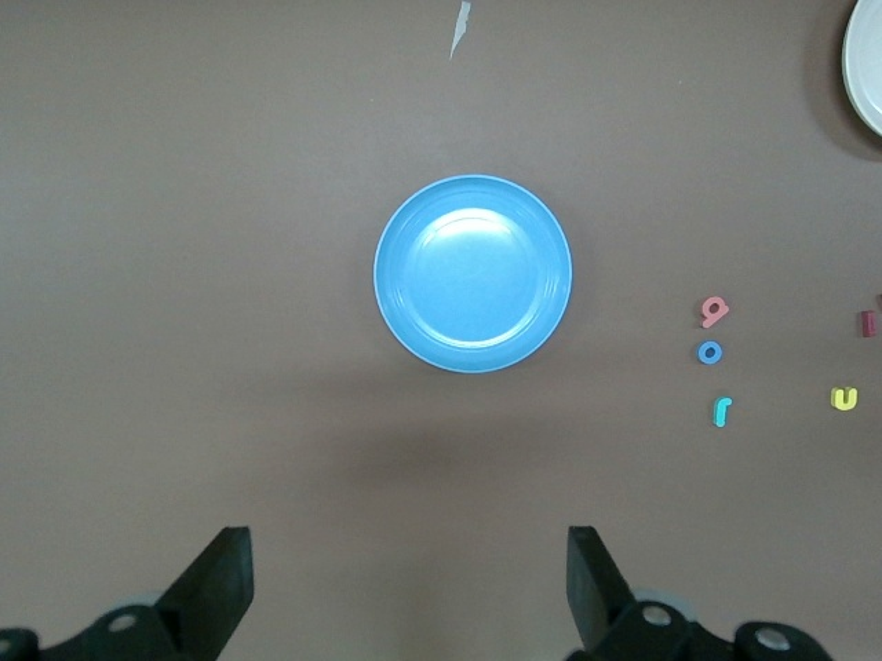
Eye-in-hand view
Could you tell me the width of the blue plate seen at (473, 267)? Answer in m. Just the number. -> 0.198
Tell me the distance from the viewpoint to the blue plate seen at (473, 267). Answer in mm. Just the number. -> 552
